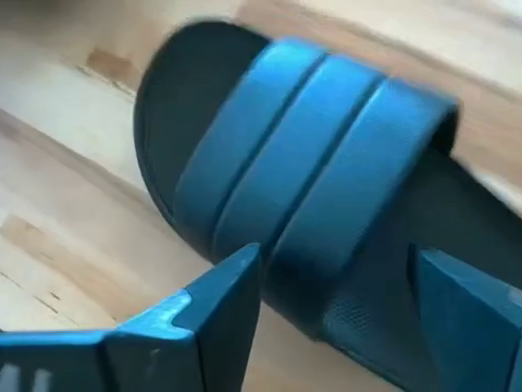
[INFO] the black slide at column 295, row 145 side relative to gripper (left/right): Left.
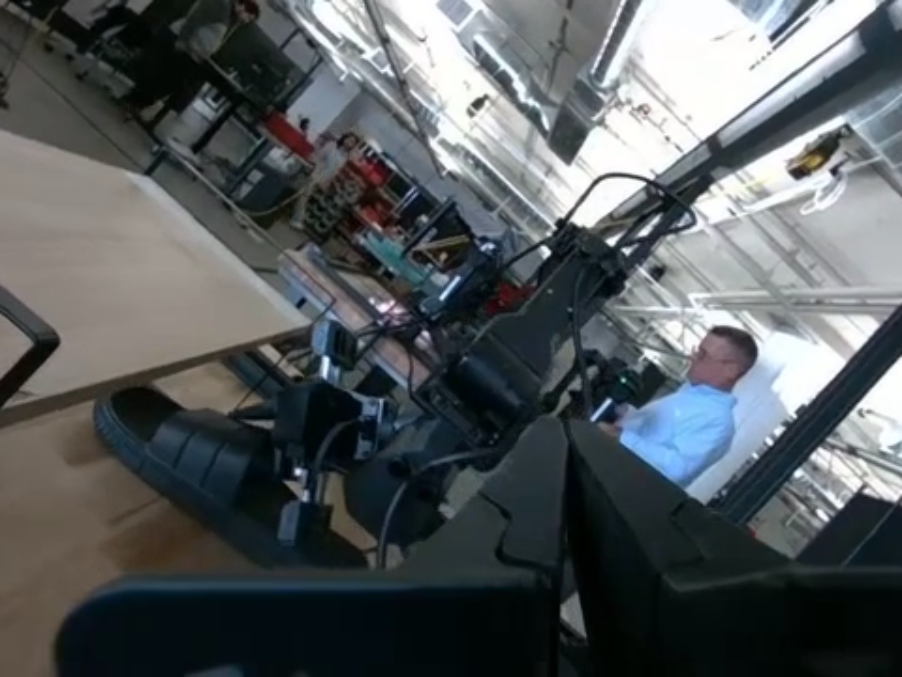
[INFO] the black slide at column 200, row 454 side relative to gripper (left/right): Left.
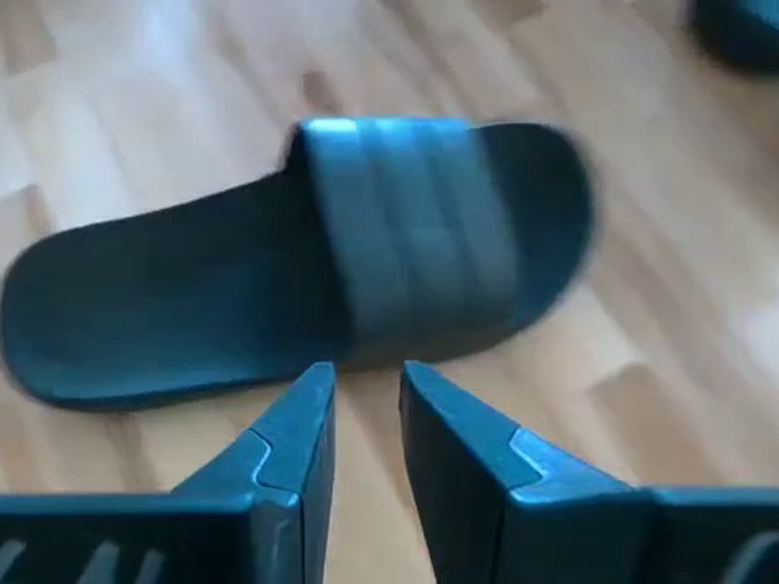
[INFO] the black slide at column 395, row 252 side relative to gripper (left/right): Right.
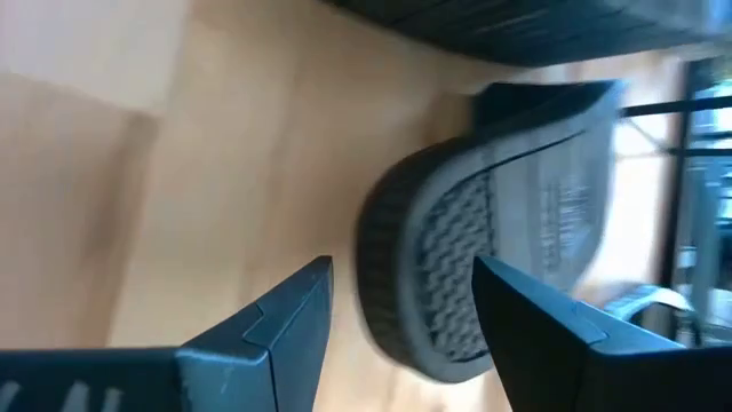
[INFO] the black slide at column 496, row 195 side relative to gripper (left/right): Right.
